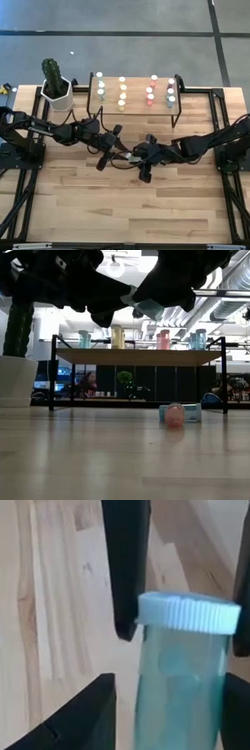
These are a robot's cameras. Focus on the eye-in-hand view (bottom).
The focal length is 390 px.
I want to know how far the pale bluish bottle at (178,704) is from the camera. Approximately 9.4 cm
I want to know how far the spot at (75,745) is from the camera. Approximately 6.5 cm
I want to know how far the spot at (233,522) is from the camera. Approximately 35.8 cm
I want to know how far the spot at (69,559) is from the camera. Approximately 35.6 cm
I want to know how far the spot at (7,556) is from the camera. Approximately 36.5 cm
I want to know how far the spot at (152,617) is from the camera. Approximately 9.2 cm
